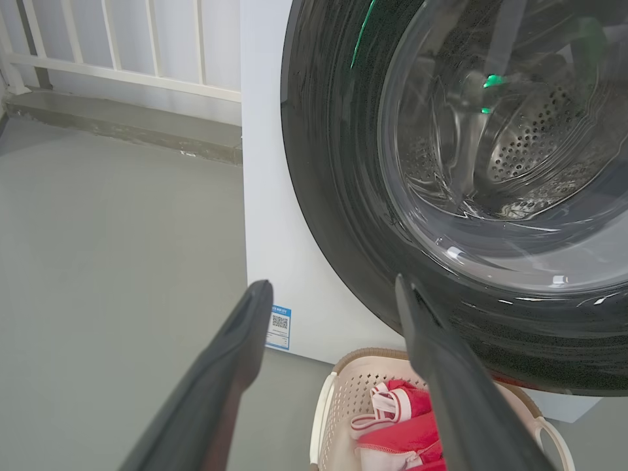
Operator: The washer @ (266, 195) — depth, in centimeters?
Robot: 38.3 centimeters
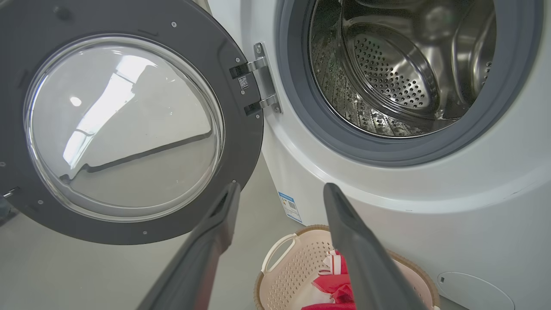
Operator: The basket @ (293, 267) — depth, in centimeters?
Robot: 44.3 centimeters
